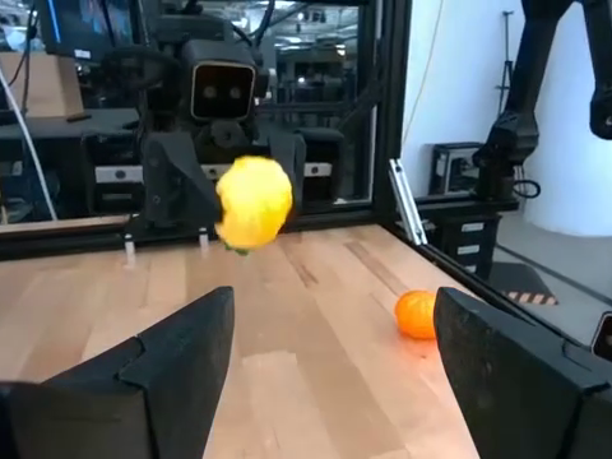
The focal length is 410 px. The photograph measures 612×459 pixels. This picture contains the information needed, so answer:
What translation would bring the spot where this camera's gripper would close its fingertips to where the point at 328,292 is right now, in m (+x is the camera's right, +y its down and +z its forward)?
(0.018, 0.055, 0.384)

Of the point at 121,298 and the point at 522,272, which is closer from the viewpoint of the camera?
the point at 121,298

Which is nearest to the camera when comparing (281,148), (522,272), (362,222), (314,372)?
(281,148)

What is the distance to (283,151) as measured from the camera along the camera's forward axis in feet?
0.953

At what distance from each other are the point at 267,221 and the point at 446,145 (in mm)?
3912

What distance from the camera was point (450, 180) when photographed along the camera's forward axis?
12.827 ft

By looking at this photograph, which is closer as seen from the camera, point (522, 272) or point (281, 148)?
point (281, 148)

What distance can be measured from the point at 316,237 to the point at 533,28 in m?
0.469

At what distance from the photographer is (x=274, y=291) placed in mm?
496

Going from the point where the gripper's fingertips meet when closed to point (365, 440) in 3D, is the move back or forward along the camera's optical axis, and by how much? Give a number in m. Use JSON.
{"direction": "forward", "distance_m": 0.176}

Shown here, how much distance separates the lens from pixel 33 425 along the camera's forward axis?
1.50 inches

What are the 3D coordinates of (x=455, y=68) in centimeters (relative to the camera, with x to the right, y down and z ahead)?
(128.5, -138.6, 356.3)

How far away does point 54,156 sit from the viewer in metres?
0.875

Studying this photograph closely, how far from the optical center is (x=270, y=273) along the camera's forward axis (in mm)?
543

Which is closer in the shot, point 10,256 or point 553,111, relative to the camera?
point 10,256

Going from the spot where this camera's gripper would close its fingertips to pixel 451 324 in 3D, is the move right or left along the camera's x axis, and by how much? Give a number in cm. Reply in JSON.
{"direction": "right", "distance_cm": 2.5}

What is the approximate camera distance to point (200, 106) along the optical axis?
0.956ft

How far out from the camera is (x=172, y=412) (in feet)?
0.222

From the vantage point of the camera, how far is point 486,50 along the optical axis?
3580 mm

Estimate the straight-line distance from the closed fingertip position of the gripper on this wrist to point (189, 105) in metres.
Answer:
0.228

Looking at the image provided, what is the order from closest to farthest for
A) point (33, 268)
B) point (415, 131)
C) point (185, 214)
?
1. point (185, 214)
2. point (33, 268)
3. point (415, 131)

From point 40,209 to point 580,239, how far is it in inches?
142.69

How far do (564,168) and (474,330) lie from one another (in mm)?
3650

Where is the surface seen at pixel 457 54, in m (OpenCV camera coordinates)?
(1.281, -1.489, 3.521)

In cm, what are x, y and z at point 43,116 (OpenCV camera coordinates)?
(-64.4, -27.7, 99.7)

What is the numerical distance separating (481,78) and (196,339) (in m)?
4.130

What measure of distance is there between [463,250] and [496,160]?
0.177 metres
